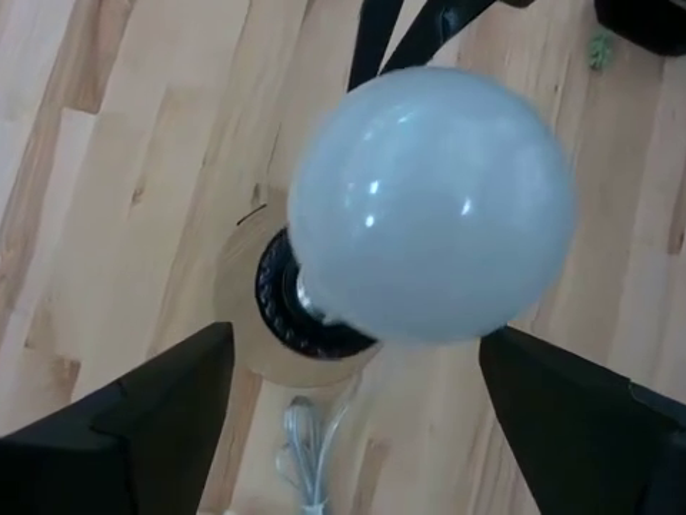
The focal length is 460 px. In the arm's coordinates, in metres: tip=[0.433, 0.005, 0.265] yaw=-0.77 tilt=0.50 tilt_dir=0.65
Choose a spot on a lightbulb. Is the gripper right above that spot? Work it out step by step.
Lightbulb: at (429, 205)
Going straight down, the gripper lands at: (360, 342)
Offset right in the image: about 0.007 m
Offset up in the image: about 0.025 m
Image right, in the arm's axes = (cos(yaw), sin(yaw)) = (cos(-0.77), sin(-0.77)) = (0.718, -0.696)
Image up, in the arm's axes = (-sin(yaw), cos(yaw)) = (0.696, 0.718)
Move = offset right * image right + offset up * image up = 0.007 * (0.718, -0.696) + 0.025 * (0.696, 0.718) = (0.022, 0.013) m
Target = tip + move = (0.433, 0.005) + (0.022, 0.013) = (0.455, 0.018) m
Length of the move = sqrt(0.022^2 + 0.013^2) = 0.026 m
Lined up (within 0.02 m)? 0.026 >= 0.02, so no
